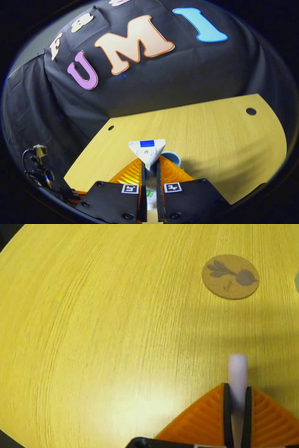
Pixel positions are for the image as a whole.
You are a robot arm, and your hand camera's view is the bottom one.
Tell me how far into the scene the toothbrush at (236, 371) sits, measured from the camera. around 13.2 cm
Q: distance between the toothbrush at (236, 371) and the desktop at (82, 327)? around 17.0 cm
Measure the straight-line distance from the point at (93, 255) to the point at (127, 433). around 24.2 cm
Depth-wise, the point at (135, 325) or the point at (93, 255): which comes first? the point at (135, 325)
How much further away from here is the desktop at (82, 327) than the point at (213, 446)? around 15.6 cm
Give me the depth of the point at (81, 361). around 21.8 cm
Compare the point at (279, 358) with the point at (214, 280): which one is closer to the camera? the point at (279, 358)
Tell me the distance between the point at (81, 361) and the point at (279, 358). around 20.7 cm
